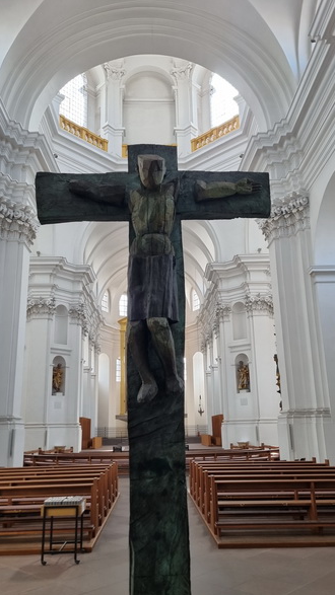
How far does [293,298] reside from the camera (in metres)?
10.8

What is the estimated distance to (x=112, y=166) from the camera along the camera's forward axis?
2167 cm

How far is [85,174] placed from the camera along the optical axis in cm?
351

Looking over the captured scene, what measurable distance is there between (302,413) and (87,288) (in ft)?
43.7

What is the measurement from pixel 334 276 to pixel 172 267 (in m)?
7.98

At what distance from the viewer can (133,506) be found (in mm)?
2812

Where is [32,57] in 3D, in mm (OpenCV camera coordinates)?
(-3276, -5860, 11782)

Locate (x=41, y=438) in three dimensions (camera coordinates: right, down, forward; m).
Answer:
(-4.59, 5.13, 17.57)

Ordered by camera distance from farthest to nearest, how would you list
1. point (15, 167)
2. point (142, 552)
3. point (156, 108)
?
1. point (156, 108)
2. point (15, 167)
3. point (142, 552)

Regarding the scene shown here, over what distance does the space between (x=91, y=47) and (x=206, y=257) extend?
13.7 m

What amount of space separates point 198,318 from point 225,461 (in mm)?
18775

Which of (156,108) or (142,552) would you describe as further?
(156,108)

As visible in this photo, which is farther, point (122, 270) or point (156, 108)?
point (122, 270)

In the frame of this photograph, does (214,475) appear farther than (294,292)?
No

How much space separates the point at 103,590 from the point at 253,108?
11551mm

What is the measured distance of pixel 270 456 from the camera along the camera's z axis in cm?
1307

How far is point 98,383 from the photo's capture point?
32.6m

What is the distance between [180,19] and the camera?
41.1ft

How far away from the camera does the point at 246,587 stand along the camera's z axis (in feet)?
13.1

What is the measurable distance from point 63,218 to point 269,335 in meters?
16.3

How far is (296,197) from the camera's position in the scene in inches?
430

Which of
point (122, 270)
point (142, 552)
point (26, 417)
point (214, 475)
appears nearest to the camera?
point (142, 552)

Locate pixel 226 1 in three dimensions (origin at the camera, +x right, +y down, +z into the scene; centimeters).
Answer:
(143, -714, 1166)
